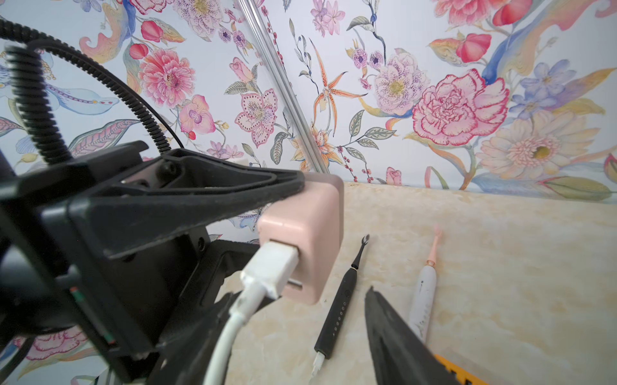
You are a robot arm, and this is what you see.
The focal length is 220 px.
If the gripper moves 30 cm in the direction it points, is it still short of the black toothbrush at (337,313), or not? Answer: no
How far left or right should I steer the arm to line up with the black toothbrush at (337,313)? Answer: Something like 5.3 cm right.
